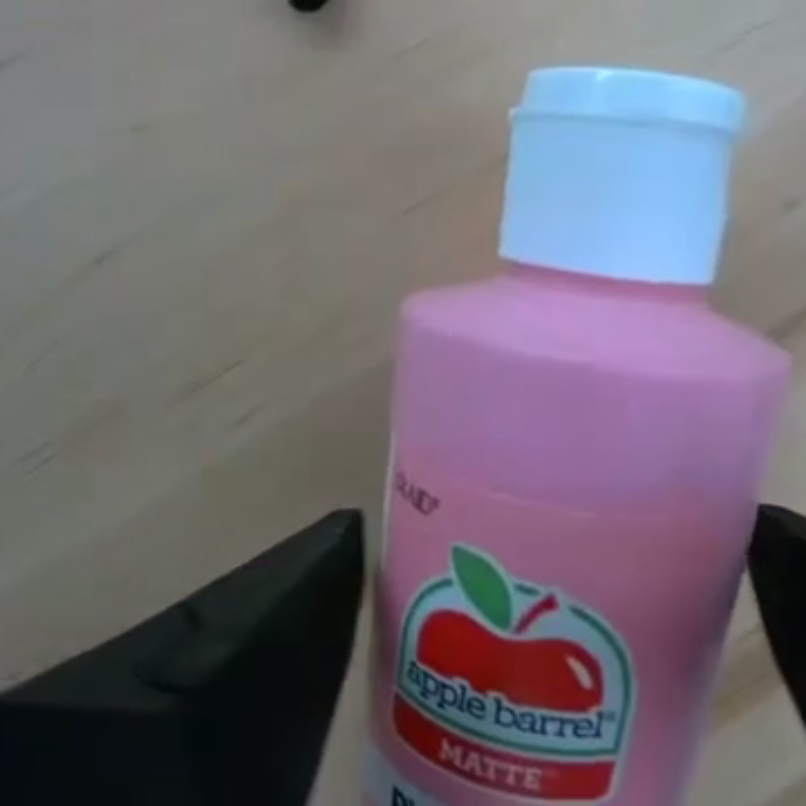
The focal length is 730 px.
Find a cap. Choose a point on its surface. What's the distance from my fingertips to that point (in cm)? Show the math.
Where the fingertips would meet: at (561, 536), depth ≈ 11.0 cm
Cap: at (619, 166), depth ≈ 7.8 cm
Forward = object depth − fingertip depth = 7.8 − 11.0 = -3.2 cm
Right of the fingertips ≈ 0.3 cm
Down from the fingertips ≈ -4.5 cm
Straight-line distance = √(forward² + right² + down²) = √((-3.2)² + 0.3² + (-4.5)²) = 5.5 cm
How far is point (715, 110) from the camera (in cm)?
7.8
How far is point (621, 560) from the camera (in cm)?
7.6
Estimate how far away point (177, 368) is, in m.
0.111
